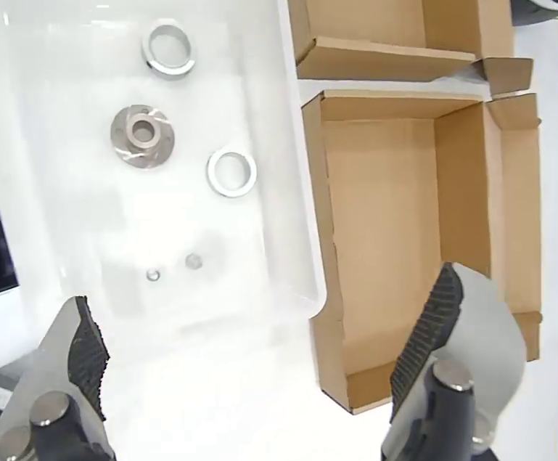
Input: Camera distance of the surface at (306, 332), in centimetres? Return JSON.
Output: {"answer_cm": 40.0}
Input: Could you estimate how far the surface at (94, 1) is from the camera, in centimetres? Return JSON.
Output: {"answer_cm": 32.4}
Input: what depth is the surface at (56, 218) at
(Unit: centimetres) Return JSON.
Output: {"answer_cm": 30.8}
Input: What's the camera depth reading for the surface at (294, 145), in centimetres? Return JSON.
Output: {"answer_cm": 29.6}
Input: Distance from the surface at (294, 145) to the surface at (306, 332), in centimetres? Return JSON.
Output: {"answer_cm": 21.6}
